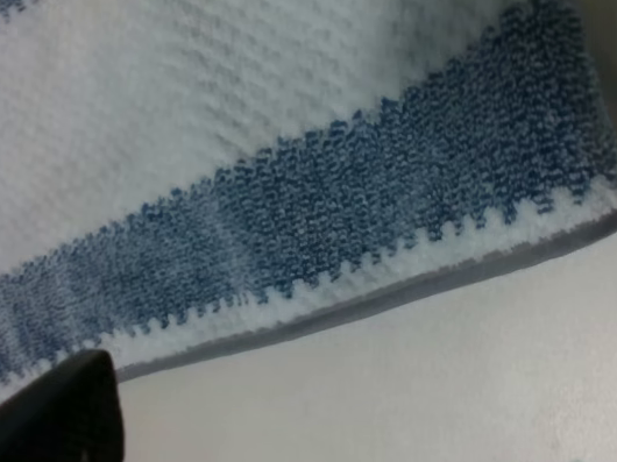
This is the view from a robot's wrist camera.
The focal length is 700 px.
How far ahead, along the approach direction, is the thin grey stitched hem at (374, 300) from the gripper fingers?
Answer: 0.088 meters
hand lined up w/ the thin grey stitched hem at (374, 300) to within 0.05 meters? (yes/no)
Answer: Yes
